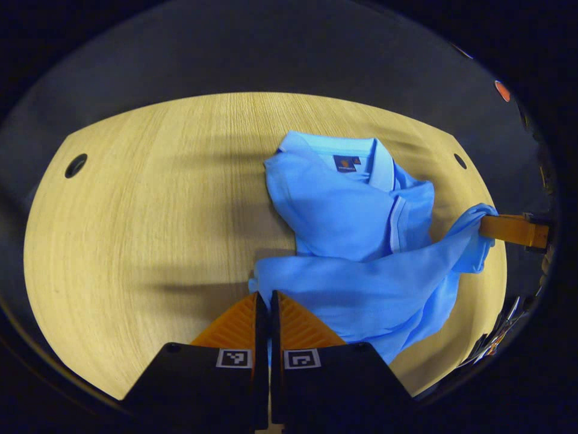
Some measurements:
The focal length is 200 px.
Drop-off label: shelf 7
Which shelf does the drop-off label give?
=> Shelf 7
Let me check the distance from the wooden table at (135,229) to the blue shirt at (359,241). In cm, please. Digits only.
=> 23.2
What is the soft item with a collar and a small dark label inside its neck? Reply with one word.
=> Shirt
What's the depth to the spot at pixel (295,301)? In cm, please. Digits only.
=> 13.1
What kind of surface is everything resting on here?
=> It's a light wood-grain tabletop.
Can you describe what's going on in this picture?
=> A blue collared shirt lies partly folded and rumpled on a light wood-grain table. A gripper with orange fingers and black-and-white square markers reaches in from the bottom, and another orange finger is at the right by the fabric. The view is framed by a dark, rounded edge, as if through a wide-angle lens.
